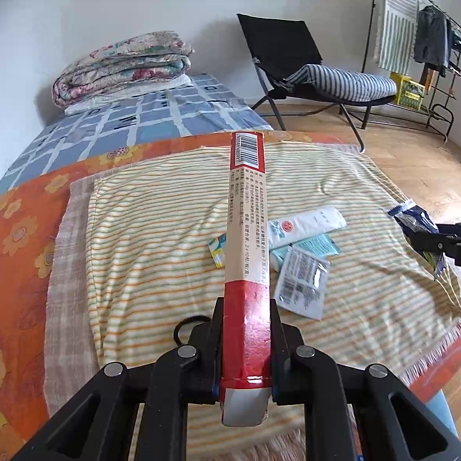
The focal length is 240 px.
**Question:** depth of the striped blanket near [153, 214]
(A) 32 centimetres
(B) 103 centimetres
(C) 58 centimetres
(D) 18 centimetres
**Answer:** A

**Question:** The striped cushion near [346, 86] is how far from the camera?
(A) 150 centimetres
(B) 78 centimetres
**Answer:** B

